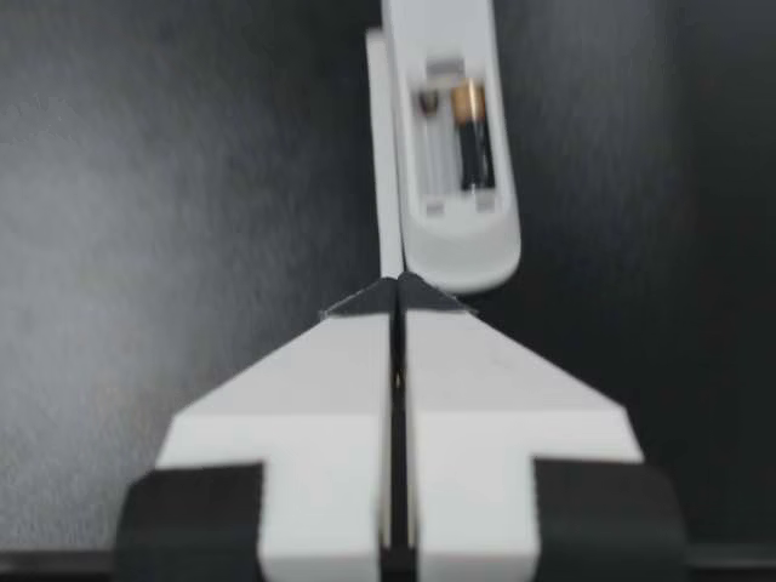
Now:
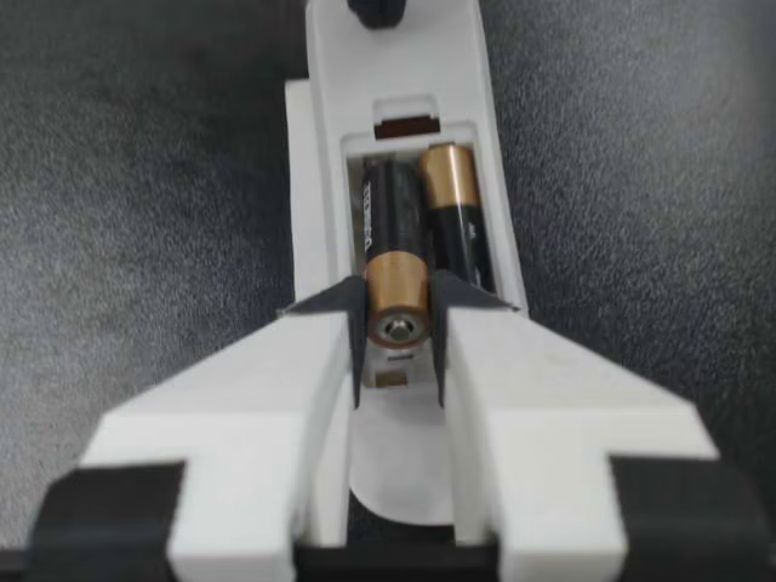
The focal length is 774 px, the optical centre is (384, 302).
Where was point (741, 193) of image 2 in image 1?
[648, 102]
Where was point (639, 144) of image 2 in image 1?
[588, 72]
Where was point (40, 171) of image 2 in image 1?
[217, 93]
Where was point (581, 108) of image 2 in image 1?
[553, 48]
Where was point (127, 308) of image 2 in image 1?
[278, 176]
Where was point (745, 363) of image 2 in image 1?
[642, 204]
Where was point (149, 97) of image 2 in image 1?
[281, 43]
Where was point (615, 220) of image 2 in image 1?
[570, 120]
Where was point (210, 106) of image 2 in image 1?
[319, 49]
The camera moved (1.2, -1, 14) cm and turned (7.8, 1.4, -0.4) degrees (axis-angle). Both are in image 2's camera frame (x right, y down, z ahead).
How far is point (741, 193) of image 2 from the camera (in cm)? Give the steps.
Same point in image 1: (648, 102)
Lens distortion: small
Without the rotation = (648, 102) rotated by (-7.8, -1.4, 0.4) degrees = (622, 214)
Shift in x = 622 − 741 = -119 px
Pixels from centre = 622 − 384 = 238 px
Depth = (focal length × move right − pixels from centre × move ahead) / shift = (774 × 1.2 − 238 × 14) / (-119) = (928.8 − 3332) / (-119) = -2403.2 / (-119) = 20.2 cm
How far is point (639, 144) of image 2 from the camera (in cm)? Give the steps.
Same point in image 1: (588, 72)
Lens distortion: small
Without the rotation = (588, 72) rotated by (-7.8, -1.4, 0.4) degrees = (563, 185)
Shift in x = 563 − 639 = -76 px
Pixels from centre = 563 − 384 = 179 px
Depth = (focal length × move right − pixels from centre × move ahead) / shift = (774 × 1.2 − 179 × 14) / (-76) = (928.8 − 2506) / (-76) = -1577.2 / (-76) = 20.8 cm
